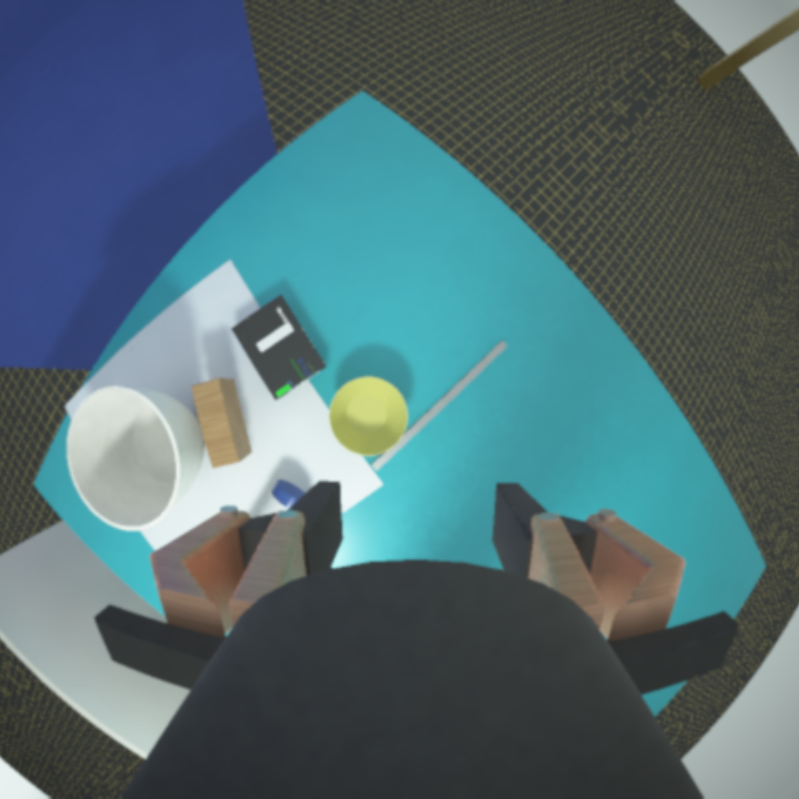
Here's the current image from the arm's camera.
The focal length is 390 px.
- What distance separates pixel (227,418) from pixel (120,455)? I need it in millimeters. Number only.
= 174
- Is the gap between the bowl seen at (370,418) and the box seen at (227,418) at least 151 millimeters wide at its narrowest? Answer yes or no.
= no
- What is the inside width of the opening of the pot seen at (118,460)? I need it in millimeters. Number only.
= 139
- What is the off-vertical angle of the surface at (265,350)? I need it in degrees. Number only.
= 90
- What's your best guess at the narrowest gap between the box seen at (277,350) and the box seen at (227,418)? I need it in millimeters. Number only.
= 33
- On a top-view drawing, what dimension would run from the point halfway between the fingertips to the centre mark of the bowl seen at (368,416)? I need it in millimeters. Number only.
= 5
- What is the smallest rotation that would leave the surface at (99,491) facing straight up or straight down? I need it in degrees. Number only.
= 87
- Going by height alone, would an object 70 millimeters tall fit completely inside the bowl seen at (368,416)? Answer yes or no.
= no
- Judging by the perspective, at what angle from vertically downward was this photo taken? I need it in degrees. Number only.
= 8
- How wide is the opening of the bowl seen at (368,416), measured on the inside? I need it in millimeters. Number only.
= 86
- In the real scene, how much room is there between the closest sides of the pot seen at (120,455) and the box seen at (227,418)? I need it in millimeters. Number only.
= 9
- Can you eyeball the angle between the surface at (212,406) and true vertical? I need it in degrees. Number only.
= 90
